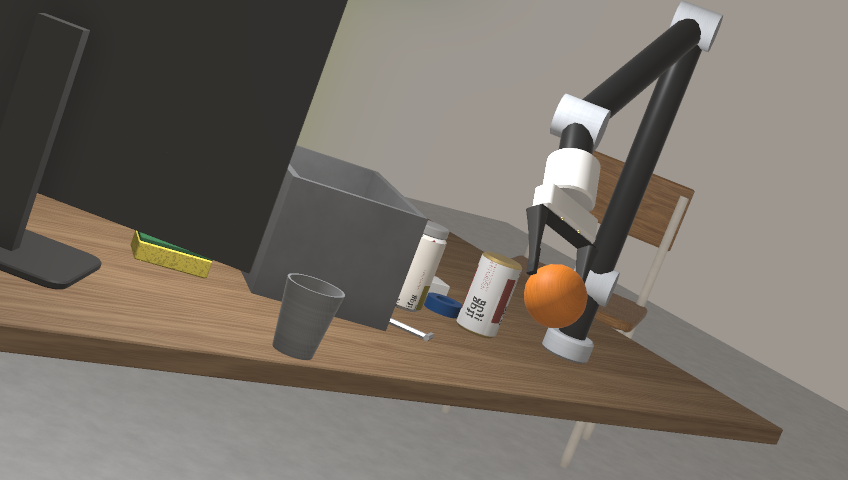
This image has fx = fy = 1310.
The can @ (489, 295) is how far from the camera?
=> The depth at the can @ (489, 295) is 2.01 metres.
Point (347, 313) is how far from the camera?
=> The depth at point (347, 313) is 1.82 metres.
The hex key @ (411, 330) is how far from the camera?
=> The depth at the hex key @ (411, 330) is 1.88 metres.
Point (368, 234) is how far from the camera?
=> The depth at point (368, 234) is 1.80 metres.
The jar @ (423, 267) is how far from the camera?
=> The depth at the jar @ (423, 267) is 1.99 metres.
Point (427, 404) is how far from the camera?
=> The depth at point (427, 404) is 3.87 metres.
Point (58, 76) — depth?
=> The camera is separated from point (58, 76) by 1.49 metres.
